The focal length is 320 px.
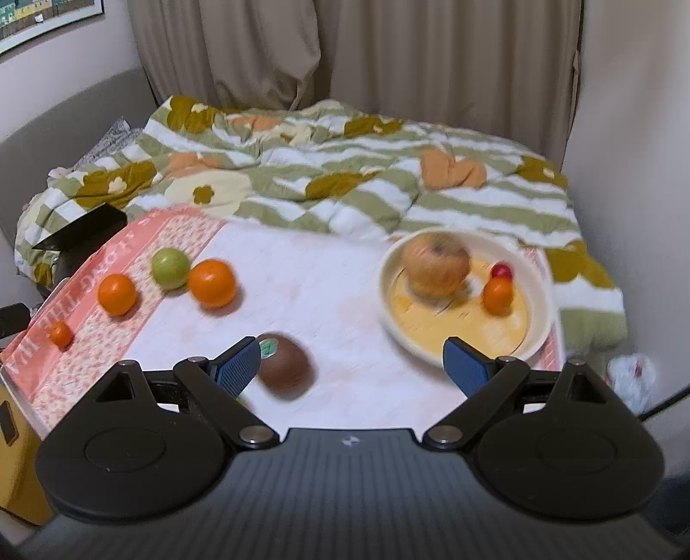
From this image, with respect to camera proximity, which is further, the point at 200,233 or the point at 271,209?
the point at 271,209

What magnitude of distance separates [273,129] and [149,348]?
1.004 m

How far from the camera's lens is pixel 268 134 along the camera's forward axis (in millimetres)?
1023

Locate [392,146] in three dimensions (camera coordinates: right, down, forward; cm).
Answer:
(14.6, -41.5, 104.1)

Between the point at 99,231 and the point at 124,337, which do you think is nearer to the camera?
the point at 124,337

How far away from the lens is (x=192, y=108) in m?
1.059

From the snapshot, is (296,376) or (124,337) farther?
(124,337)

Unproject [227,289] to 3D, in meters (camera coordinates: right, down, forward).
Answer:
(-0.134, 0.023, 0.337)

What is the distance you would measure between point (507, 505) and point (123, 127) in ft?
5.890

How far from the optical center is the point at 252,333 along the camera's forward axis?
329 millimetres

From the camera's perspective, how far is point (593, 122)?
809 millimetres

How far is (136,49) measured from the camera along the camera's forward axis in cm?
118.2

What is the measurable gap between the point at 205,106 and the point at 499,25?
1.227m

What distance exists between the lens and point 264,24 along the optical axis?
1.040 m

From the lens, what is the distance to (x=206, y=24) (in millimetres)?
1068

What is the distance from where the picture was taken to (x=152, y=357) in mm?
302

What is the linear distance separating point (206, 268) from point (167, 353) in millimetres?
107
